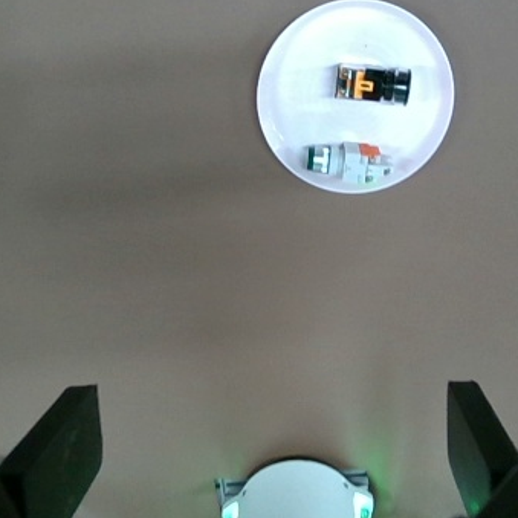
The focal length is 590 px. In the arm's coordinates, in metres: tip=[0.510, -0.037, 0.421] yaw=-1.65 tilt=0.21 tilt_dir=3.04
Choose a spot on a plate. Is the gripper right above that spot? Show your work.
Plate: at (303, 115)
Going straight down, the gripper lands at: (298, 98)
Error right in the image: about 0.005 m
Error up in the image: about -0.017 m
Image right, in the arm's axes = (cos(yaw), sin(yaw)) = (cos(-1.65), sin(-1.65)) = (-0.079, -0.997)
Image up, in the arm's axes = (-sin(yaw), cos(yaw)) = (0.997, -0.079)
Move = error right * image right + error up * image up = 0.005 * (-0.079, -0.997) + (-0.017) * (0.997, -0.079) = (-0.017, -0.004) m
Goal = tip + move = (0.510, -0.037) + (-0.017, -0.004) = (0.493, -0.041) m
Length of the move = sqrt((-0.017)^2 + (-0.004)^2) = 0.017 m
Lined up (within 0.02 m)? 0.017 < 0.02, so yes
